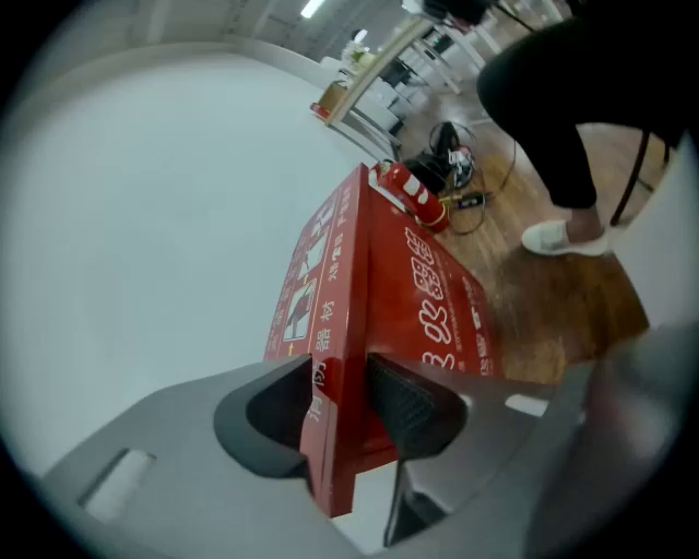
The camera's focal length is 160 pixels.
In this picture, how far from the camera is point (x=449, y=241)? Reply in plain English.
The estimated depth of point (x=449, y=241) from the camera is 75.6cm.
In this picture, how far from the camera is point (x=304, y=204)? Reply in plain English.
The estimated depth of point (x=304, y=204) from the camera is 47.5cm.
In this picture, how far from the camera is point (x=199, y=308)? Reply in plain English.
The estimated depth of point (x=199, y=308) from the camera is 24.7cm.
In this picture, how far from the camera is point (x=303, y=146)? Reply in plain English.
The estimated depth of point (x=303, y=146) from the camera is 56.7cm.
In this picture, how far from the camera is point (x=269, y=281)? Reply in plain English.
The estimated depth of point (x=269, y=281) from the camera is 34.8cm.
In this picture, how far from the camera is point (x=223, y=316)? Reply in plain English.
The estimated depth of point (x=223, y=316) from the camera is 27.0cm.
